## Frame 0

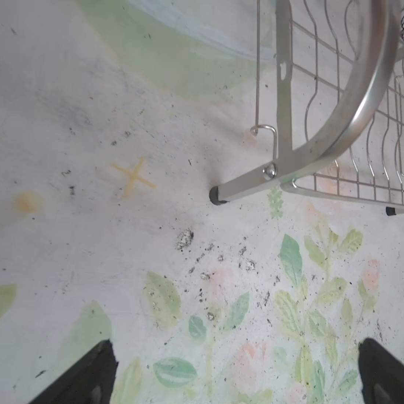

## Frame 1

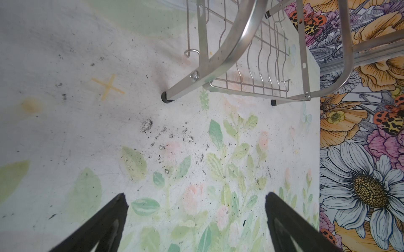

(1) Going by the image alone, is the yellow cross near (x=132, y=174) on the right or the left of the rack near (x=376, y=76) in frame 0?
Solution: left
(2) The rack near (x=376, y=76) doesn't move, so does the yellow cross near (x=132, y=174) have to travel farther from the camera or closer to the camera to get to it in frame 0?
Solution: closer
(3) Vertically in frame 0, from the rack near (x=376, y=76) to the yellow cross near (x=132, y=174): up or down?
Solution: down
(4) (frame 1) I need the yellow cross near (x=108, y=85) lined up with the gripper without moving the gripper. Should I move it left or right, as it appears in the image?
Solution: right
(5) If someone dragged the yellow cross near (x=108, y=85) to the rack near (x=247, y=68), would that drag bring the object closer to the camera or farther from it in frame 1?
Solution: farther
